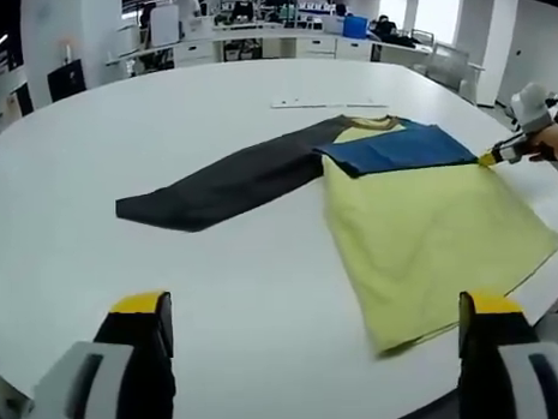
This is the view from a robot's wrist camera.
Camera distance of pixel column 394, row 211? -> 0.291 m
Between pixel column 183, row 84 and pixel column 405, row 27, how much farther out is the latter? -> 3.526 m
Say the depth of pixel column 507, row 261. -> 0.217 m
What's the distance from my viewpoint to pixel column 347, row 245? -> 0.260 m
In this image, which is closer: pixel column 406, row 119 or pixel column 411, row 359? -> pixel column 411, row 359
